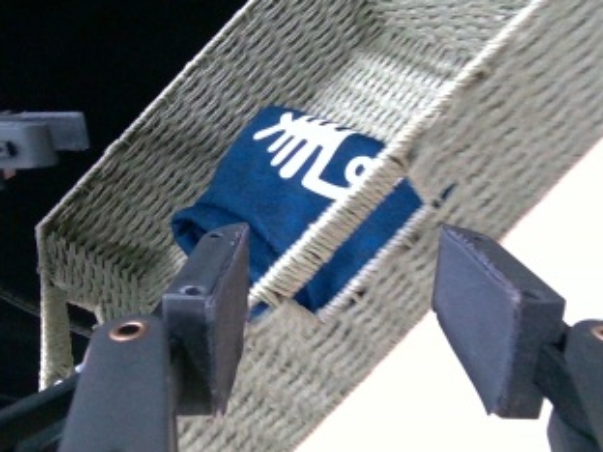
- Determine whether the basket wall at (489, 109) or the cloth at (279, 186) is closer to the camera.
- The basket wall
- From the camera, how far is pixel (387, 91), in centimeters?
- 38.8cm
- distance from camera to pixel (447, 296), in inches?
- 3.8in
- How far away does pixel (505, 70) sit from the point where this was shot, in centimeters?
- 19.3cm
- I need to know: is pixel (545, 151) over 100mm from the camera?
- Yes
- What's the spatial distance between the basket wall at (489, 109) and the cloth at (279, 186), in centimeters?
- 15.9cm
